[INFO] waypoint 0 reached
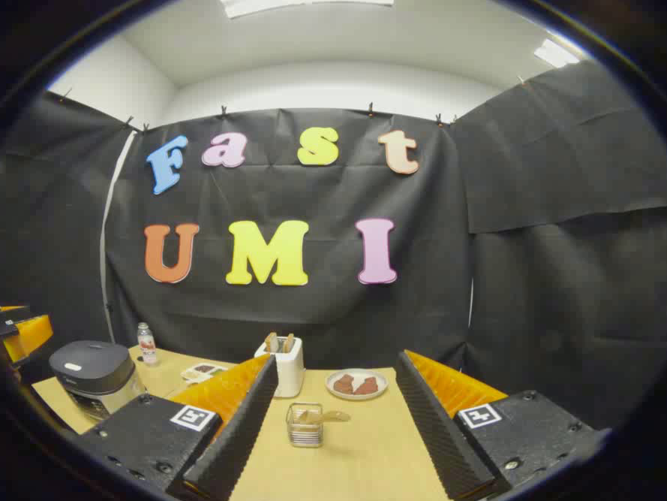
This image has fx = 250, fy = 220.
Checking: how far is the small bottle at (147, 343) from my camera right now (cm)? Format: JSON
{"value_cm": 62.6}
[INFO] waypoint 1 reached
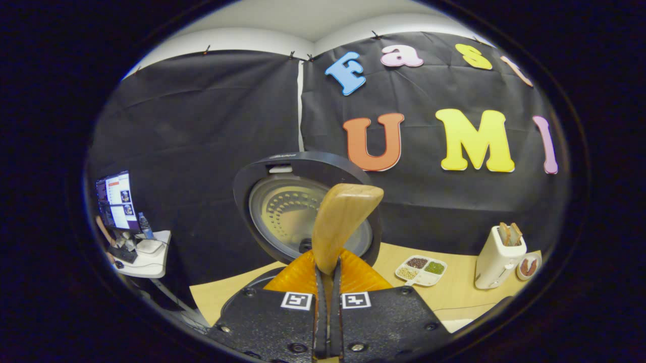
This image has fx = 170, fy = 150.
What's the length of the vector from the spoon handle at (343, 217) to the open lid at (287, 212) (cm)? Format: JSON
{"value_cm": 16.2}
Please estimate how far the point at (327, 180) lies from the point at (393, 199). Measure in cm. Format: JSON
{"value_cm": 60.7}
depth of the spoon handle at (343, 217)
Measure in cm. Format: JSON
{"value_cm": 9.7}
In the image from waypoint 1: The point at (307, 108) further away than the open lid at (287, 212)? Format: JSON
{"value": true}
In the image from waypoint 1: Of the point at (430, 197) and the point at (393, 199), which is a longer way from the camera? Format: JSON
{"value": "point at (393, 199)"}
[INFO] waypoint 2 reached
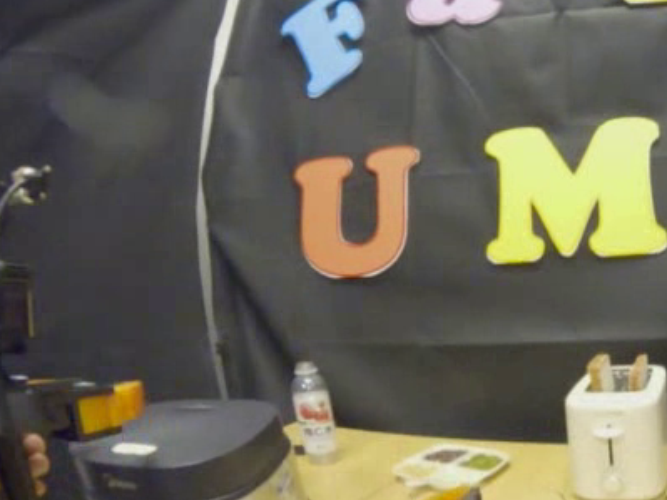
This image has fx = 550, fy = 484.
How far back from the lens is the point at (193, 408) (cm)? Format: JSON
{"value_cm": 65.8}
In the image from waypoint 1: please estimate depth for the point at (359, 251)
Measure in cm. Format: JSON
{"value_cm": 21.2}
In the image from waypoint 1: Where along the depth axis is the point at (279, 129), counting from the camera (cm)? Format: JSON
{"value_cm": 86.6}
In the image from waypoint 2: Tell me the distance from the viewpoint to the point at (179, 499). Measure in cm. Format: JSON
{"value_cm": 45.7}
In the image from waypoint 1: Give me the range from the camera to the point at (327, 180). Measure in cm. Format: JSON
{"value_cm": 17.6}
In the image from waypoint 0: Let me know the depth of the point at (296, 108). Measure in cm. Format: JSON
{"value_cm": 116.2}
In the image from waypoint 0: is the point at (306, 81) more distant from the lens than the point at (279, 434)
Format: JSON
{"value": true}
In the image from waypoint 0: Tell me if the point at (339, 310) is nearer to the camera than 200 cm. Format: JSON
{"value": true}
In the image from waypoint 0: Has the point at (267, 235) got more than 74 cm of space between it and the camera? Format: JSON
{"value": true}
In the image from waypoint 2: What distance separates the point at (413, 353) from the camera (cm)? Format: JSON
{"value_cm": 109.4}
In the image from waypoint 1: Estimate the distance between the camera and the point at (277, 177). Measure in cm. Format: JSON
{"value_cm": 20.2}
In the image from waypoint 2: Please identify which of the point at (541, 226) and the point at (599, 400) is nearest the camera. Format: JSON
{"value": "point at (599, 400)"}
